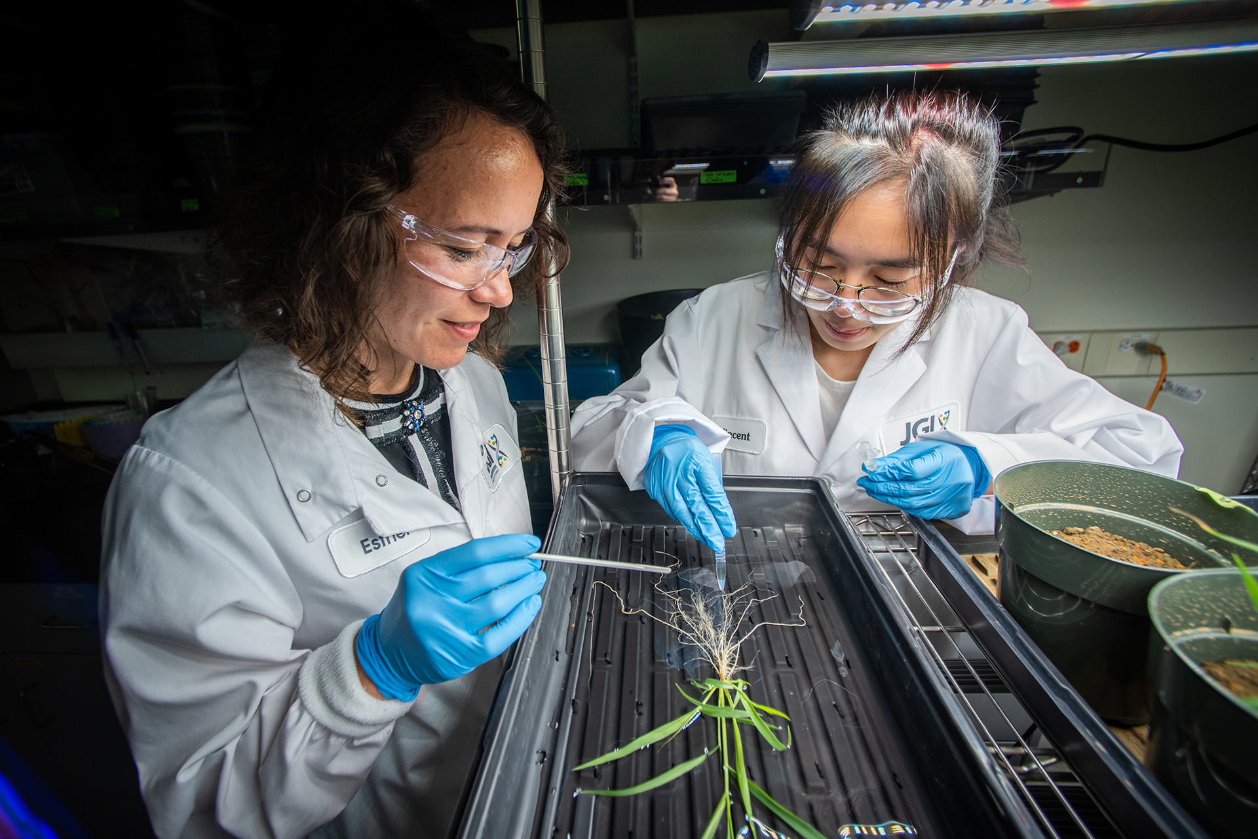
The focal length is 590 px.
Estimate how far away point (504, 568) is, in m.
0.389
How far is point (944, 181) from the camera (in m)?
0.506
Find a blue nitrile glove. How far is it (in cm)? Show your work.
Location: (452, 614)
Opposite edges: (369, 674), (540, 546)
Apparent size = √((540 − 369)² + (674 − 546)²) = 214 px
Real size ≈ 13.6 cm
Depth = focal length × real size / apparent size = 590 × 13.6 / 214 = 37.5 cm
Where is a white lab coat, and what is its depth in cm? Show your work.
Location: (884, 404)
Opposite edges: (582, 404), (1171, 429)
Apparent size = √((1171 − 582)² + (429 − 404)²) = 590 px
Real size ≈ 63.5 cm
Depth = focal length × real size / apparent size = 590 × 63.5 / 590 = 63.5 cm
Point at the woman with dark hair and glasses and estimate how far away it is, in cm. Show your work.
Location: (865, 346)
Opposite edges: (578, 457), (1021, 261)
Apparent size = √((1021 − 578)² + (457 − 261)²) = 484 px
Real size ≈ 47.4 cm
Depth = focal length × real size / apparent size = 590 × 47.4 / 484 = 57.8 cm
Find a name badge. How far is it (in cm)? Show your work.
Location: (370, 547)
Opposite edges: (330, 550), (430, 538)
Apparent size = √((430 − 330)² + (550 − 538)²) = 101 px
Real size ≈ 7.5 cm
Depth = focal length × real size / apparent size = 590 × 7.5 / 101 = 43.8 cm
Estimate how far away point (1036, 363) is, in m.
0.617
